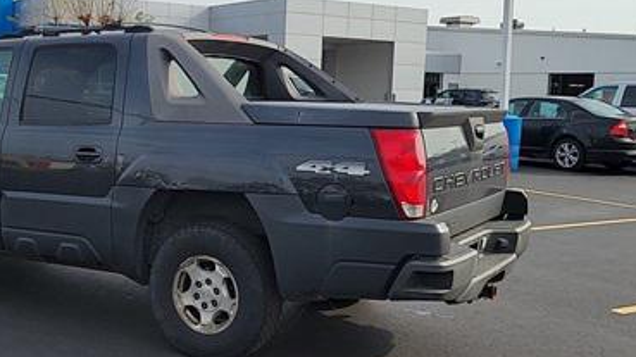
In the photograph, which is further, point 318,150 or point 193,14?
point 193,14

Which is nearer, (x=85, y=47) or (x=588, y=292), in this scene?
(x=85, y=47)

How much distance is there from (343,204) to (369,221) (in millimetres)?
161

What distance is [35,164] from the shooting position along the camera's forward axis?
5116 millimetres

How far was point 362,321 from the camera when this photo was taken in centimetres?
567

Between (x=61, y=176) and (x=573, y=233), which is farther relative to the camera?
(x=573, y=233)

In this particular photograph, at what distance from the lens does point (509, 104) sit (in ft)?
61.2

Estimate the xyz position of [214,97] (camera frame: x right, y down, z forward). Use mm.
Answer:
(-599, -469, 4695)

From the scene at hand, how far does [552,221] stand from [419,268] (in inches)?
267

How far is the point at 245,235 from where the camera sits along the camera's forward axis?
181 inches

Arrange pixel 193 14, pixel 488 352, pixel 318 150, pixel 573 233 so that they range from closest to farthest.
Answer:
pixel 318 150, pixel 488 352, pixel 573 233, pixel 193 14

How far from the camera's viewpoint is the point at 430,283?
4.18 metres

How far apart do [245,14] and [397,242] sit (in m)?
36.2

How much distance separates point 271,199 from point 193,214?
596 mm

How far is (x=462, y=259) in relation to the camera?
432cm

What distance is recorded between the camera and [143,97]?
4848 mm

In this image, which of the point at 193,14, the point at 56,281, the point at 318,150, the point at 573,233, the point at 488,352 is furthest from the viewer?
the point at 193,14

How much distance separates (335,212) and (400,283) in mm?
490

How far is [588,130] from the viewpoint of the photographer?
16782 millimetres

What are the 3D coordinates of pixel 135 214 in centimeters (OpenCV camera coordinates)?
(-109, 22, 478)

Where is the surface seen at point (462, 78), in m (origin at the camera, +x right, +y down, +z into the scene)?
(8.93, -6.22, 52.13)

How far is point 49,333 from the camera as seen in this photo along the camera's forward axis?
16.6 ft

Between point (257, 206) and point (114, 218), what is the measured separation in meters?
0.99
